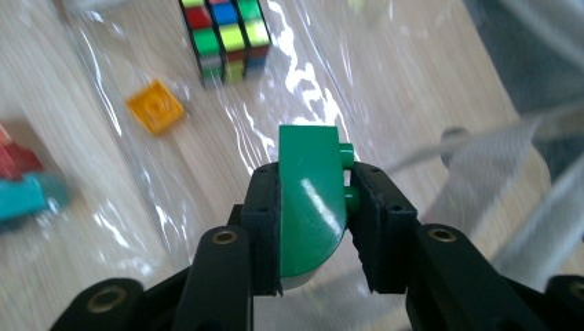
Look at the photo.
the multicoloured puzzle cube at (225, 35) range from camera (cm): 21
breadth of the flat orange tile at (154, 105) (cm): 3
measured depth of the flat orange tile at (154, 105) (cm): 23
